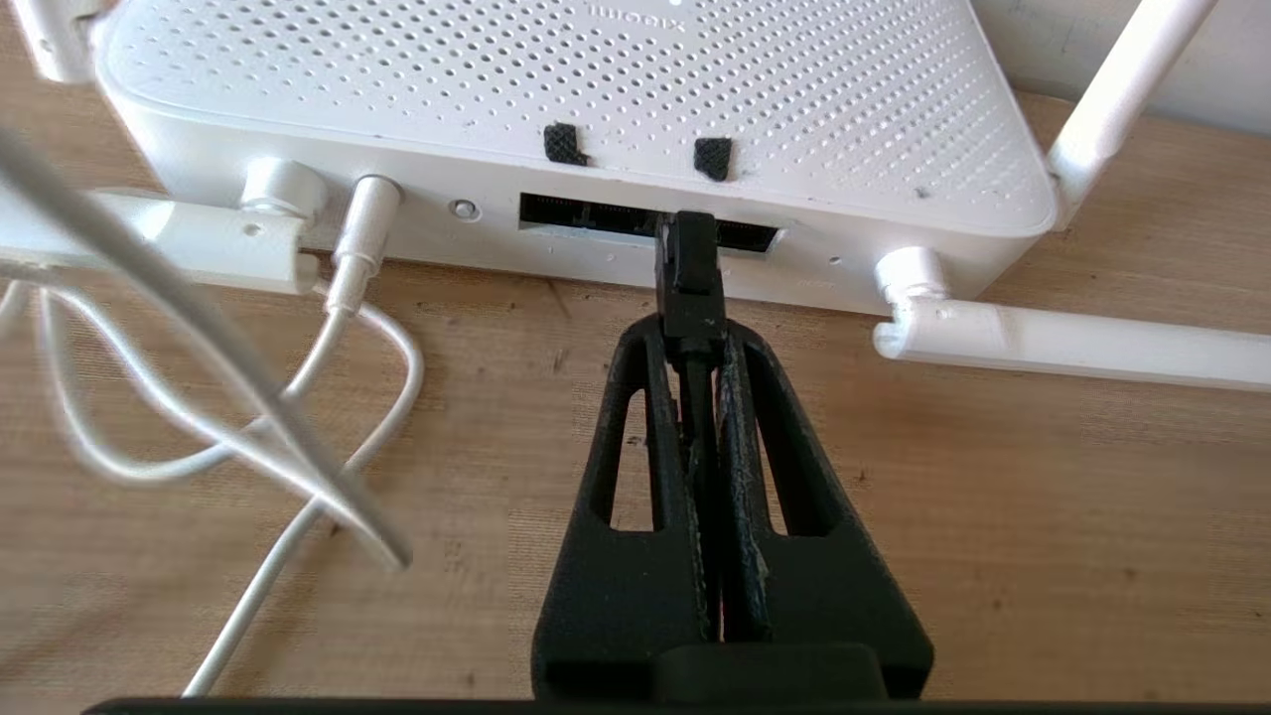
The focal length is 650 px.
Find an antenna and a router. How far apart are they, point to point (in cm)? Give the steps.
Antenna: pixel (1132, 71), depth ~ 14.1 cm
Router: pixel (562, 117), depth ~ 12.9 cm
Difference in the image plane ~ 12.5 cm
Depth difference = 14.1 - 12.9 = 1.2 cm
Distance = sqrt(difference in the image plane**2 + depth difference**2) = sqrt(12.5**2 + 1.2**2) = 12.6 cm
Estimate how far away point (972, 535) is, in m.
0.138
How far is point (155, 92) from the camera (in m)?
0.115
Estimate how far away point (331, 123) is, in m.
0.118
